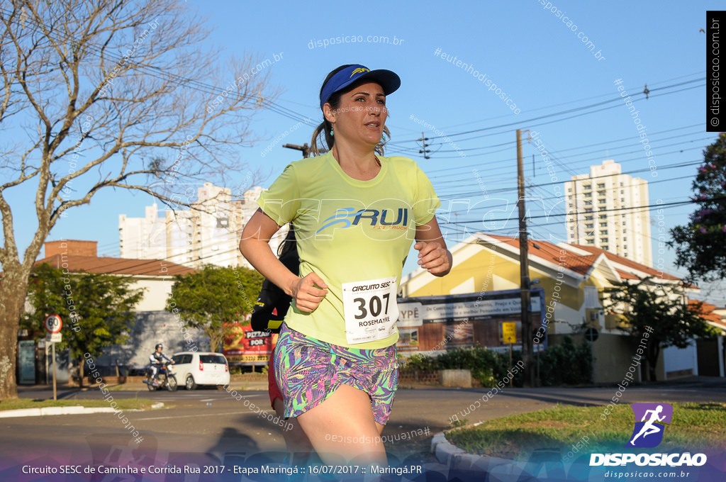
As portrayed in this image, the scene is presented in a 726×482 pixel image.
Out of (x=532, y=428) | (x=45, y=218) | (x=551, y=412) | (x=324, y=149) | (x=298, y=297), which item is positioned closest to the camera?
(x=298, y=297)

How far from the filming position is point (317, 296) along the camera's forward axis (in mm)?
2600

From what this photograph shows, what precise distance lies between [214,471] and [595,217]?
17.5 meters

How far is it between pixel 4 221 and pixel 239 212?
6108mm

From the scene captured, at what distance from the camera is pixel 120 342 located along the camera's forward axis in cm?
3133

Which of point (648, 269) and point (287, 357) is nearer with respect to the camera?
point (287, 357)

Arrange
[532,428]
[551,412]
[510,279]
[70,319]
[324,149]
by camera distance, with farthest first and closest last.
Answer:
[510,279] → [70,319] → [551,412] → [532,428] → [324,149]

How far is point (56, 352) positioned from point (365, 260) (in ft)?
127

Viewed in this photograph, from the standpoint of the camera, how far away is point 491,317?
117 feet

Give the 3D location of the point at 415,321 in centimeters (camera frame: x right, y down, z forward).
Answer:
(280, 432, 3725)

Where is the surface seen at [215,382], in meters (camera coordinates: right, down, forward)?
(-5.52, 5.28, 25.92)

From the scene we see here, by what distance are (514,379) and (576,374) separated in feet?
13.9

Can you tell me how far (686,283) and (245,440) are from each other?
24668 mm

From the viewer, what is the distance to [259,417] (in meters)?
12.4

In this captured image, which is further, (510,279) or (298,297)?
(510,279)

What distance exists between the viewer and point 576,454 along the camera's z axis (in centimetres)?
616

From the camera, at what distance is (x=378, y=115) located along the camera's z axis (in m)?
2.94

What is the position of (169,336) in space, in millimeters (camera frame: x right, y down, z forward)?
(-10410, 5119, 37281)

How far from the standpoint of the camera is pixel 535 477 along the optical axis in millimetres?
5602

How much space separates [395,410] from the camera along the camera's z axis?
1366 centimetres

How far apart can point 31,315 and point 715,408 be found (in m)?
31.1

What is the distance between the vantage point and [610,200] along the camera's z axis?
2047cm

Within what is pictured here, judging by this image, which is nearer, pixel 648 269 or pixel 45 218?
pixel 45 218
